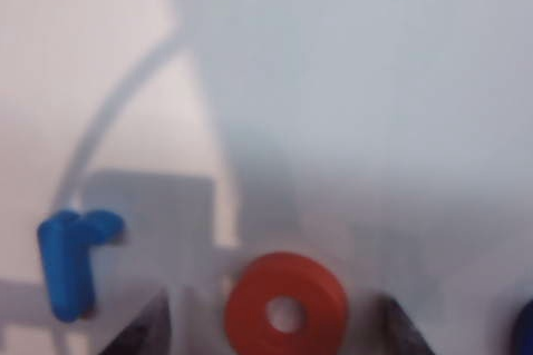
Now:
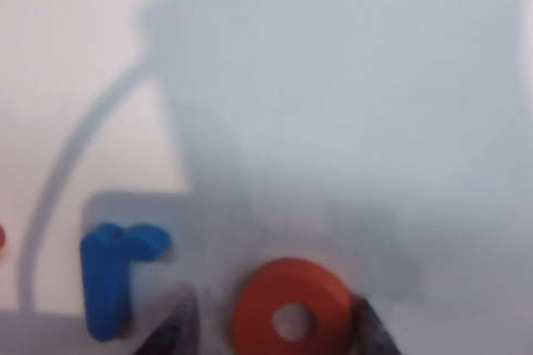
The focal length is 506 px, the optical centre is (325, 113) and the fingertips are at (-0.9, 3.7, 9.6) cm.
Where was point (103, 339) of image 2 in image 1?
[66, 321]
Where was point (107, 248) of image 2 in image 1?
[62, 233]
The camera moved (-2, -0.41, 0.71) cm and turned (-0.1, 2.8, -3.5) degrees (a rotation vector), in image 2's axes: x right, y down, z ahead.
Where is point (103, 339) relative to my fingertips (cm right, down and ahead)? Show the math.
In image 1: (66, 321)
Lens distortion: small
With the camera's turn undone = (66, 321) rotated by (0.1, -2.8, 3.5) degrees = (21, 308)
Disparity in x = 21 - 103 = -82 px
Pixels from centre = 21 - 325 = -304 px
Depth = (focal length * move right - pixels from centre * move ahead) / disparity = (506 * (-2) - (-304) * 0.71) / (-82) = (-1012 - (-215.84)) / (-82) = -796.16 / (-82) = 9.7 cm
Right of the camera = (x - centre x) * depth / focal length = (103 - 325) * 9.7 / 506 = -4.3 cm
Down from the camera = (y - centre y) * depth / focal length = (339 - 113) * 9.7 / 506 = 4.3 cm
Offset = (right, down, depth) - fingertips = (-4.3, 4.3, 9.7) - (-0.9, 3.7, 9.6) = (-3.4, 0.6, 0.1) cm
Would the fingertips close on that exact spot? maybe
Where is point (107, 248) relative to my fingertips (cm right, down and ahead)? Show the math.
In image 1: (62, 233)
Lens distortion: small
With the camera's turn undone = (62, 233) rotated by (0.1, -2.8, 3.5) degrees = (23, 218)
Disparity in x = 23 - 107 = -84 px
Pixels from centre = 23 - 325 = -302 px
Depth = (focal length * move right - pixels from centre * move ahead) / disparity = (506 * (-2) - (-302) * 0.71) / (-84) = (-1012 - (-214.42)) / (-84) = -797.58 / (-84) = 9.5 cm
Right of the camera = (x - centre x) * depth / focal length = (107 - 325) * 9.5 / 506 = -4.1 cm
Down from the camera = (y - centre y) * depth / focal length = (248 - 113) * 9.5 / 506 = 2.5 cm
Offset = (right, down, depth) - fingertips = (-4.1, 2.5, 9.5) - (-0.9, 3.7, 9.6) = (-3.2, -1.2, -0.1) cm
Would the fingertips close on that exact spot? maybe
